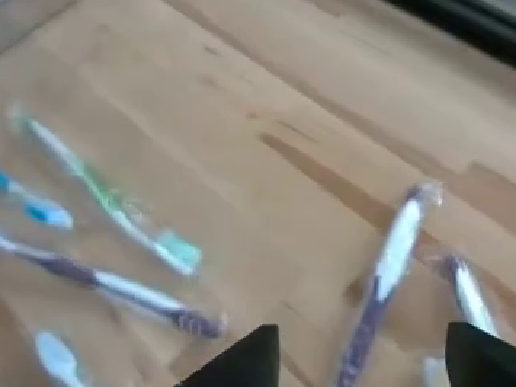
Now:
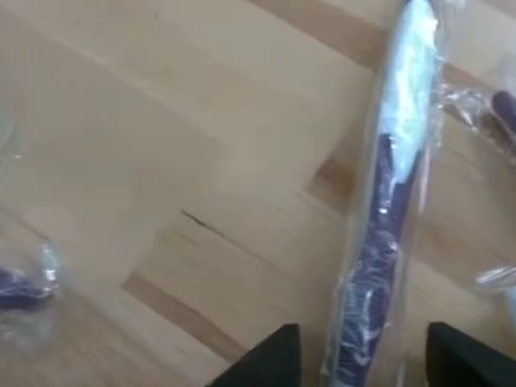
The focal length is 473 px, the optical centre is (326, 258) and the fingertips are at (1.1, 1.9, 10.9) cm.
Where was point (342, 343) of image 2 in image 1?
[340, 374]
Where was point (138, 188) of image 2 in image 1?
[264, 287]
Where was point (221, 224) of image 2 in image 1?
[299, 308]
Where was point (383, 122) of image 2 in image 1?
[377, 269]
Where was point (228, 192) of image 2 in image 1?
[303, 293]
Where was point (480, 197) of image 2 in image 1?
[425, 305]
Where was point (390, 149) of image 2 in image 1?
[378, 284]
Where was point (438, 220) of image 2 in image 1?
[399, 315]
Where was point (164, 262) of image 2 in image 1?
[272, 323]
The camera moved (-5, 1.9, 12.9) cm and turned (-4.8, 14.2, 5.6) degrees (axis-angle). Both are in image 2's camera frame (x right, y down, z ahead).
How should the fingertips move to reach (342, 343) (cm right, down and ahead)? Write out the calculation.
In image 1: (340, 374)
Lens distortion: small
Corrected for the turn = (340, 374) rotated by (4.8, -14.2, -5.6) degrees = (232, 338)
Disparity in x = 232 - 342 = -110 px
Pixels from centre = 232 - 326 = -94 px
Depth = (focal length * move right - pixels from centre * move ahead) / disparity = (473 * (-5) - (-94) * 12.9) / (-110) = (-2365 - (-1212.6)) / (-110) = -1152.4 / (-110) = 10.5 cm
Right of the camera = (x - centre x) * depth / focal length = (342 - 326) * 10.5 / 473 = 0.4 cm
Down from the camera = (y - centre y) * depth / focal length = (343 - 258) * 10.5 / 473 = 1.9 cm
From the fingertips = (right, down, depth) - fingertips = (0.4, 1.9, 10.5) - (1.1, 1.9, 10.9) = (-0.7, 0.0, -0.4) cm
If I closed now, would that point be between the fingertips? yes
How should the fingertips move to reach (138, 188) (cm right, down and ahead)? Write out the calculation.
In image 1: (264, 287)
Lens distortion: small
Corrected for the turn = (264, 287) rotated by (4.8, -14.2, -5.6) degrees = (140, 260)
Disparity in y = 260 - 188 = 72 px
Pixels from centre = 260 - 258 = 2 px
Depth = (focal length * move down - pixels from centre * move ahead) / disparity = (473 * 1.9 - 2 * 12.9) / 72 = (898.7 - 25.8) / 72 = 872.9 / 72 = 12.1 cm
Right of the camera = (x - centre x) * depth / focal length = (138 - 326) * 12.1 / 473 = -4.8 cm
Down from the camera = (y - centre y) * depth / focal length = (188 - 258) * 12.1 / 473 = -1.8 cm
From the fingertips = (right, down, depth) - fingertips = (-4.8, -1.8, 12.1) - (1.1, 1.9, 10.9) = (-5.9, -3.7, 1.2) cm
If I closed now, would that point be between the fingertips? no
